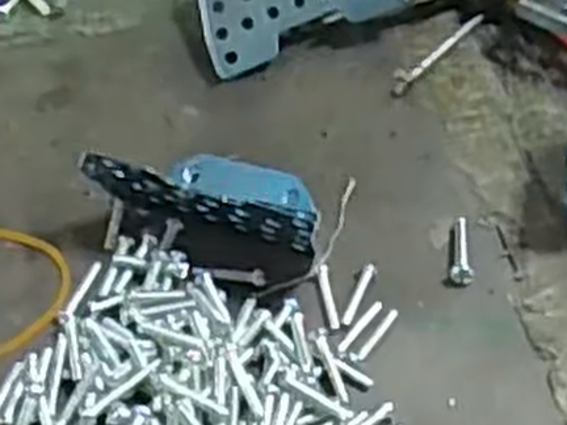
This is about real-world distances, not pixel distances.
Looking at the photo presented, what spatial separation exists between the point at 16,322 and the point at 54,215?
41 millimetres

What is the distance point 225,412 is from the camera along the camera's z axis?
0.28m

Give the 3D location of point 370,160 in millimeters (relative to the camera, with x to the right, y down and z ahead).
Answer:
(30, -18, 352)

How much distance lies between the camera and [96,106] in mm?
368

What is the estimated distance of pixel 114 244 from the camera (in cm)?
32.8

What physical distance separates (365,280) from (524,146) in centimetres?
8.1

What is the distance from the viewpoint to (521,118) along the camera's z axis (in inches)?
14.32

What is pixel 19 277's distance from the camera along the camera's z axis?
0.33m

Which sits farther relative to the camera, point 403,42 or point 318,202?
point 403,42

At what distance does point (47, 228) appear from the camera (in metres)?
0.34

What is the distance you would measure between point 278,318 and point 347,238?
0.04 metres

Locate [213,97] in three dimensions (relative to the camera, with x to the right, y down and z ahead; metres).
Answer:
(-0.025, -0.041, 0.371)

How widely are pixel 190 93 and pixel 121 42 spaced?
3.8 centimetres

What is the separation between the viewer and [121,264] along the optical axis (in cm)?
32.2

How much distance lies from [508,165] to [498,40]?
5.9cm

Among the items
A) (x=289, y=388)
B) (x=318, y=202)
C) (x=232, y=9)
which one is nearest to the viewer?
(x=289, y=388)

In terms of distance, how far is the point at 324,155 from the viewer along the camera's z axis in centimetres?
35.3

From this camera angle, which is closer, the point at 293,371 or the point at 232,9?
the point at 293,371

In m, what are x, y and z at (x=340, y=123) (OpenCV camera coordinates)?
(0.020, -0.031, 0.361)

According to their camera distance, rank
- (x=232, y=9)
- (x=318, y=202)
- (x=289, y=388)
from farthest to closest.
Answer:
(x=232, y=9) > (x=318, y=202) > (x=289, y=388)

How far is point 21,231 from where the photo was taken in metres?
0.34

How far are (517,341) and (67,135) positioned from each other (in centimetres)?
16.7
